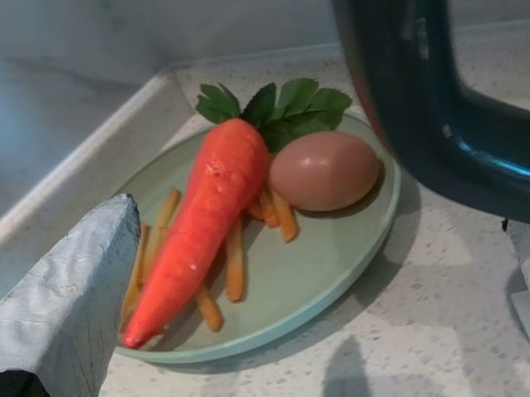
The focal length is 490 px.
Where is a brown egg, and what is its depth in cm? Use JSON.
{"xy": [324, 170], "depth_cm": 26.5}
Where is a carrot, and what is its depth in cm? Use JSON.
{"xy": [207, 213], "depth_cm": 26.5}
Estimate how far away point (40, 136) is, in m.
0.35
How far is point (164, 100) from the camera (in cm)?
43.7
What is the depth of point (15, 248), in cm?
33.3
